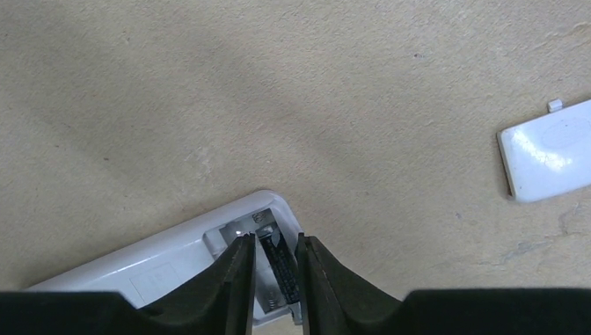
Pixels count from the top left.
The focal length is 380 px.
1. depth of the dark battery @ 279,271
15.3 centimeters
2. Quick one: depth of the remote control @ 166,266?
14.9 centimeters
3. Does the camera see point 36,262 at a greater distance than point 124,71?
Yes
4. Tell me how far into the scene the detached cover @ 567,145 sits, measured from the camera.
15.5 centimeters
